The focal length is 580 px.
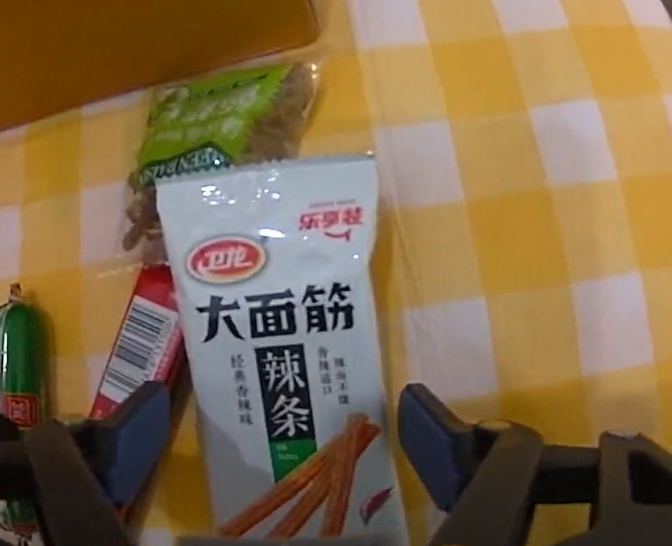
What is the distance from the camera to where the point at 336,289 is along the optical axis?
15.5 cm

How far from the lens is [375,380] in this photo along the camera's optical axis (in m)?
0.16

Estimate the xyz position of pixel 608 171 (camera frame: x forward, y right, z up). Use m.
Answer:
(0.184, 0.095, 0.034)

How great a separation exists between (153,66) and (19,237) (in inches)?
3.38

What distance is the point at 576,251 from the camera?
0.18 m

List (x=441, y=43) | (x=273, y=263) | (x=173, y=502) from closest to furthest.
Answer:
(x=273, y=263), (x=173, y=502), (x=441, y=43)

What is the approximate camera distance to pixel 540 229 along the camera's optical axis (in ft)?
0.60

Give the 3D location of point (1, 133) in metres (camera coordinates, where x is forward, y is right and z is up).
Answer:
(0.217, -0.143, 0.060)

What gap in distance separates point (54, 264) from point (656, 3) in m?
0.27

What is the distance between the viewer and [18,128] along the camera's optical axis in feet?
0.71

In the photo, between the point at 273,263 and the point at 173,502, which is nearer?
the point at 273,263

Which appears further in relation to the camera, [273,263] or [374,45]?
[374,45]

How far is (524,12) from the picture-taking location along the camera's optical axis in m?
0.20

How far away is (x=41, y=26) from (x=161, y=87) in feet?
0.19

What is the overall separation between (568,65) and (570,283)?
8.1 centimetres

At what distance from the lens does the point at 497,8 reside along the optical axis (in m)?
0.20

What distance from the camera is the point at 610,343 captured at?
0.17 metres

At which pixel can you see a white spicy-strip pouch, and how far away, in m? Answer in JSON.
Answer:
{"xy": [285, 324], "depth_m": 0.156}
